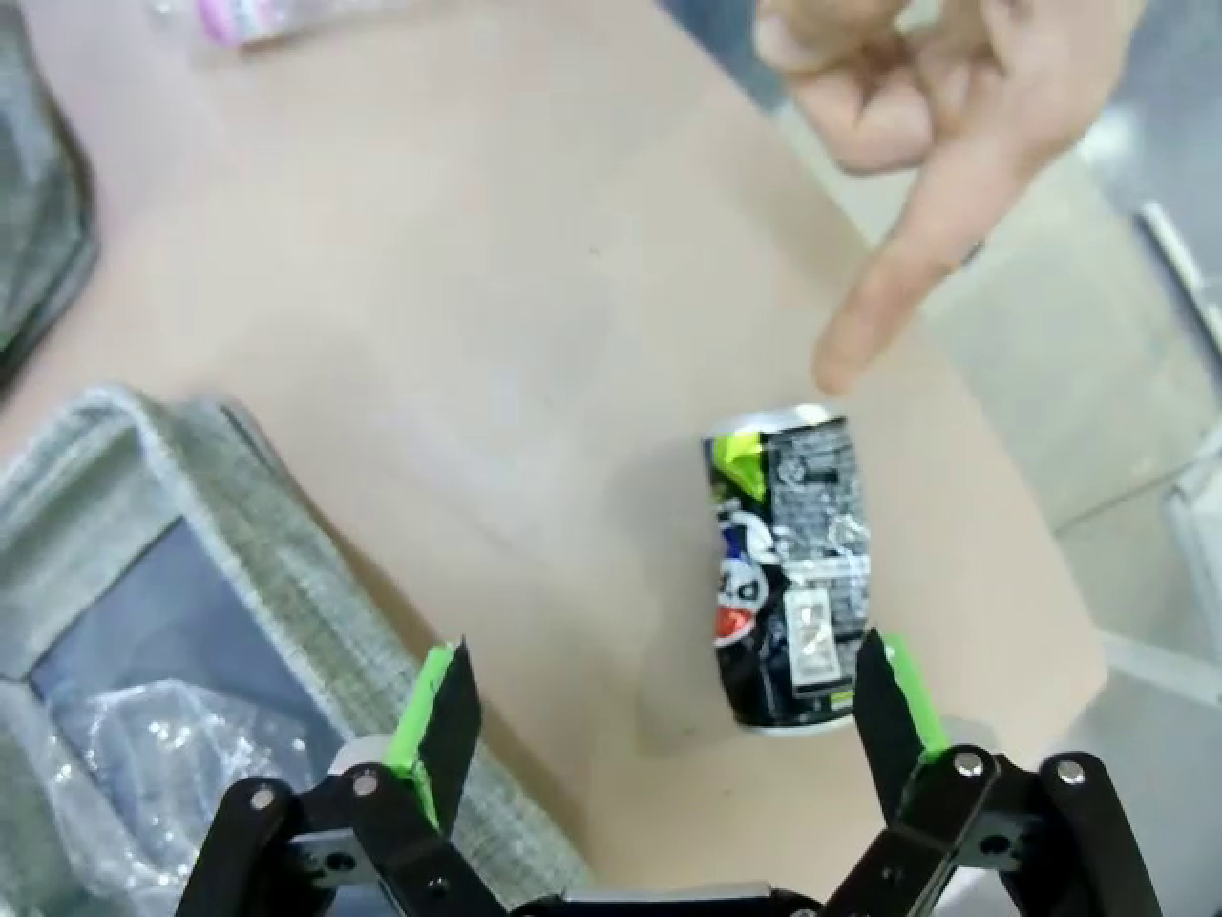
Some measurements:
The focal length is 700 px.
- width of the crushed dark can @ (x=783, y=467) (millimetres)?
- Approximately 53 mm.
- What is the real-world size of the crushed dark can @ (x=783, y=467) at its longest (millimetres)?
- 107 mm.
